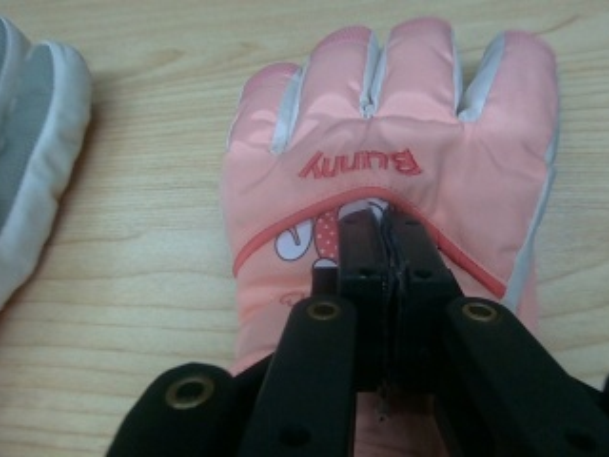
1. Does the camera see pixel (212,130) at a greater distance than pixel (193,414)? (Y/N)
Y
2. Compare pixel (94,414) with pixel (509,275): which one is closer to the camera?
pixel (509,275)
3. Depth to pixel (463,273), please. (in cm)
approximately 10.3 cm
4. Work out how far pixel (145,187) is from the camera's viewpoint. (in cm)
approximately 17.2 cm
5. Does the gap between the lens and pixel (137,290) exceed 9.2 cm? (Y/N)
Y
